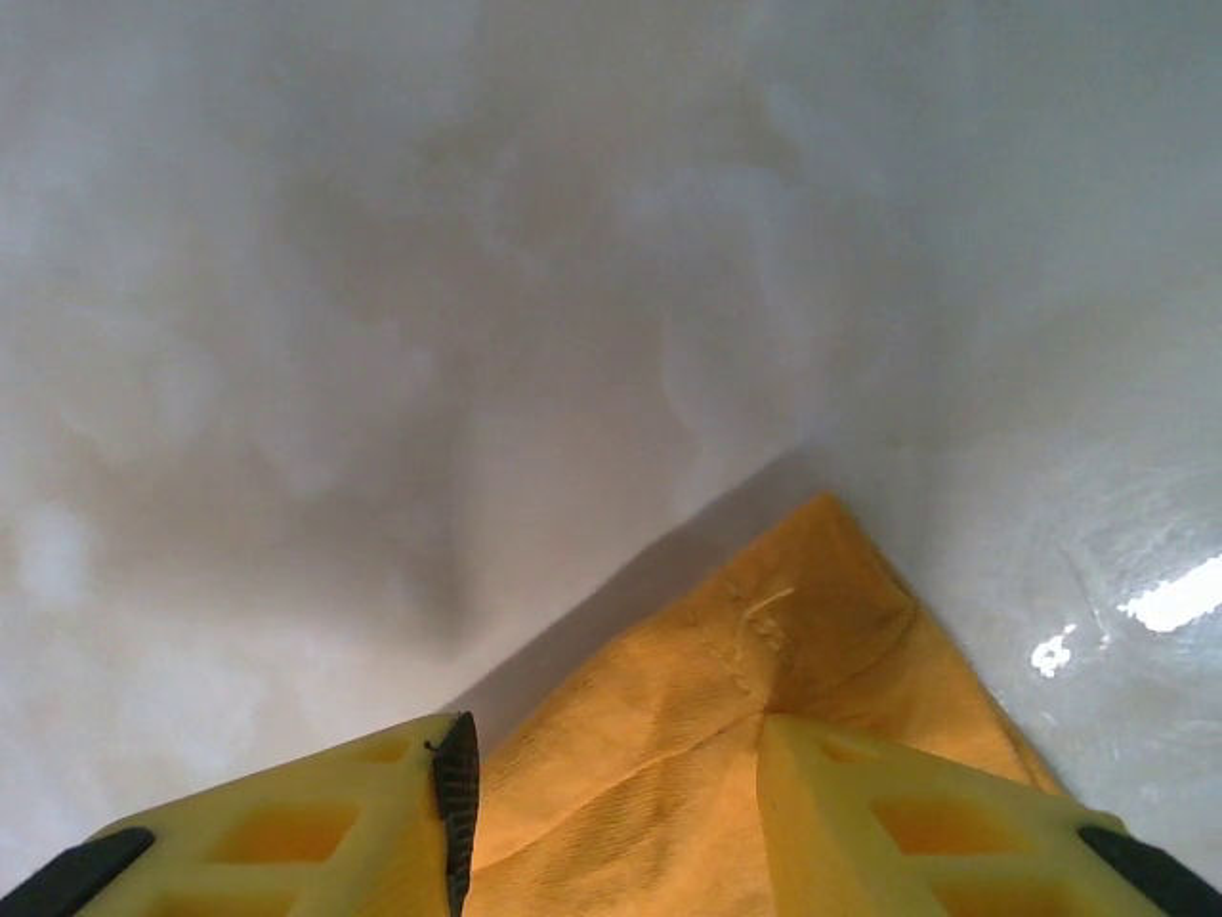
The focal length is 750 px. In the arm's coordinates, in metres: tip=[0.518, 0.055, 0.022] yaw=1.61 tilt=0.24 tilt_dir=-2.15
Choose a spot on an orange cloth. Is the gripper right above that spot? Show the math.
Orange cloth: pixel (617, 810)
Spot straight below the gripper: (618, 741)
Error right in the picture ≈ 0.000 m
Error up in the picture ≈ -0.011 m
Picture right, in the arm's axes = (cos(yaw), sin(yaw)) = (cos(1.61), sin(1.61)) = (-0.039, 0.999)
Picture up, in the arm's axes = (-sin(yaw), cos(yaw)) = (-0.999, -0.039)
Move = error right * picture right + error up * picture up = 0.000 * (-0.039, 0.999) + (-0.011) * (-0.999, -0.039) = (0.011, 0.000) m
Target = tip + move = (0.518, 0.055) + (0.011, 0.000) = (0.529, 0.055) m
Distance to move = sqrt(0.011^2 + 0.000^2) = 0.011 m
Lined up (within 0.02 m)? 0.011 < 0.02, so yes
